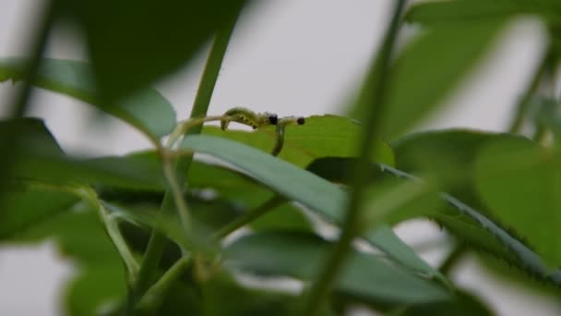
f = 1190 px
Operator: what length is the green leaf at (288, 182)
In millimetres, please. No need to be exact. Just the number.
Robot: 49
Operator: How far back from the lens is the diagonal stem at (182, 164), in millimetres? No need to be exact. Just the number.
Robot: 244
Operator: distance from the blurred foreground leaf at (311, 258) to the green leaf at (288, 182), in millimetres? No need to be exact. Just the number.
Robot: 16
